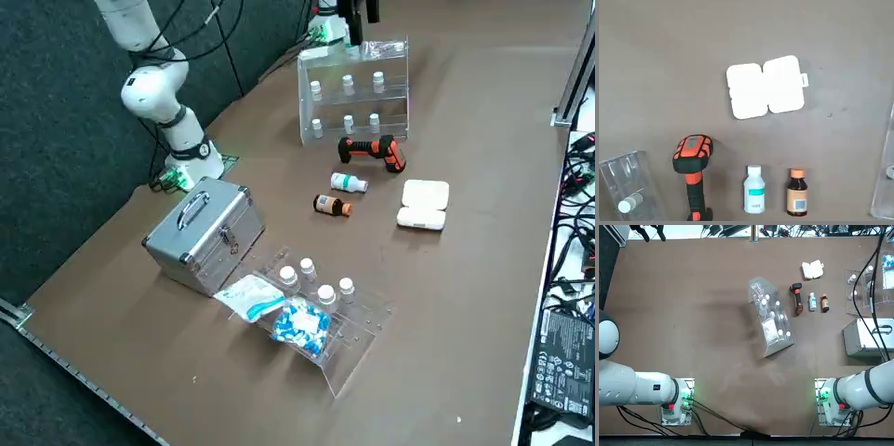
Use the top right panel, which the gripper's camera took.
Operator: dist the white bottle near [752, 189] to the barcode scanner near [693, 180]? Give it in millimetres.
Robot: 128 millimetres.
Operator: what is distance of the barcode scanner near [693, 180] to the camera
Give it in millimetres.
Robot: 505 millimetres.
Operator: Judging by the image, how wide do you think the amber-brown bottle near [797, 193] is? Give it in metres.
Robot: 0.045 metres.
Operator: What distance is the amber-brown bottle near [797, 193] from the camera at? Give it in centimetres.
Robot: 55.6 centimetres.
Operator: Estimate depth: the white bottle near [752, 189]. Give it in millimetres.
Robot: 558 millimetres.
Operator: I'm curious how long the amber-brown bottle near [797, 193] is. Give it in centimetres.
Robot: 9.9 centimetres.
